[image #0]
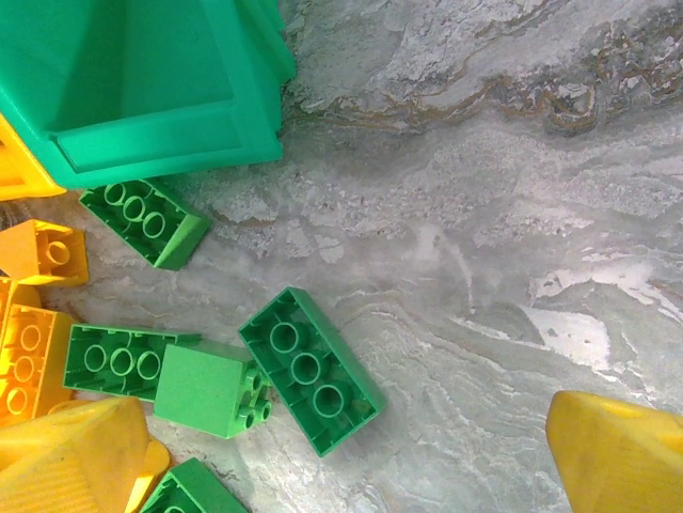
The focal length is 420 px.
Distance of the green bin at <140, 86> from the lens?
24.3 cm
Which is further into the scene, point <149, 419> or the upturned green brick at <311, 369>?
point <149, 419>
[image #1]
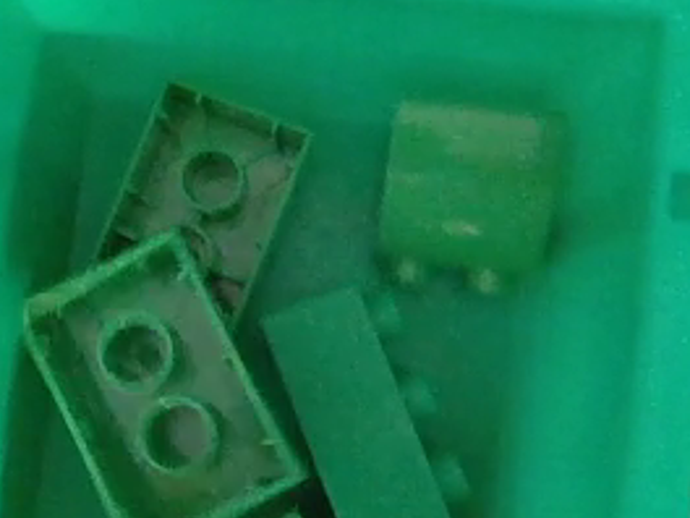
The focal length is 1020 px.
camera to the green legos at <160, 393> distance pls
17.6 cm
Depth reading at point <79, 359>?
17.7 cm
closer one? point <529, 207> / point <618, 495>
point <618, 495>
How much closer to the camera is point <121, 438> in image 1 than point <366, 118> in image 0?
3.0 cm
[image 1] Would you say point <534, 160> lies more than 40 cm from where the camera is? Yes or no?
no
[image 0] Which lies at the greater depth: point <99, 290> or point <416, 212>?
point <99, 290>
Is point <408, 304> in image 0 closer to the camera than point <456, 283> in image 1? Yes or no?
yes
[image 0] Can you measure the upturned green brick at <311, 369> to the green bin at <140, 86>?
19.3 cm
